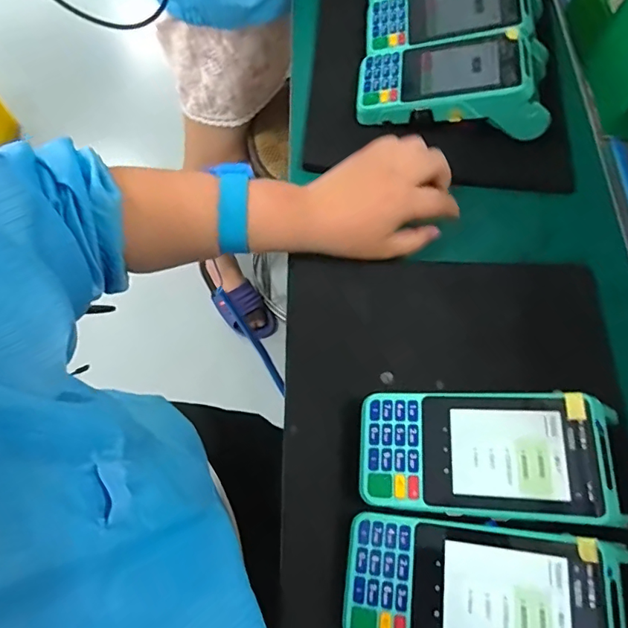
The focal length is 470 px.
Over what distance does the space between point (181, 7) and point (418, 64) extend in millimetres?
319

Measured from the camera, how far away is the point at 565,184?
44.3cm

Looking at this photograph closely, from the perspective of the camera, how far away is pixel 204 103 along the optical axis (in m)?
0.701

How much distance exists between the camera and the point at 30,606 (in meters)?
0.160

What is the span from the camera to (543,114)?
418mm

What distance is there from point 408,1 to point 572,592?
20.32 inches

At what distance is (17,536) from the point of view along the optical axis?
0.160 meters

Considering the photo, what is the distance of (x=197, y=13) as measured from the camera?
563mm

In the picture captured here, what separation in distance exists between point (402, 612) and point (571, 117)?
17.84 inches

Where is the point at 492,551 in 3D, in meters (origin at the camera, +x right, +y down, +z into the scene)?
(0.105, 0.140, 0.279)

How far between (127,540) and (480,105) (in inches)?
16.27

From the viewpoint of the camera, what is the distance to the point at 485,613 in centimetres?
26.7

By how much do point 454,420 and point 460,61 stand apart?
32.1 centimetres

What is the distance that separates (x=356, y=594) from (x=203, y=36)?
0.637 metres

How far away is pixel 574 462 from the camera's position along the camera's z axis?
284mm

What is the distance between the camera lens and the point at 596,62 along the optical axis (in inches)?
18.63

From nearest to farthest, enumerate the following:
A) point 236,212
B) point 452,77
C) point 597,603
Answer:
point 597,603 < point 236,212 < point 452,77

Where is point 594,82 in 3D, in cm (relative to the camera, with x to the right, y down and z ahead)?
(28.2, -23.3, 47.8)

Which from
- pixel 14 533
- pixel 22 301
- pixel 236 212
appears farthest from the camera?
pixel 236 212

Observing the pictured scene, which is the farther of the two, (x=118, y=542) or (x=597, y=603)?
(x=597, y=603)

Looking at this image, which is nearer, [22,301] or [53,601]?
[53,601]

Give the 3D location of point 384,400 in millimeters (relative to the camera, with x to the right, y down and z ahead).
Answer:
(48, 59, 323)

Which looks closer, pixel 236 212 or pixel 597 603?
pixel 597 603
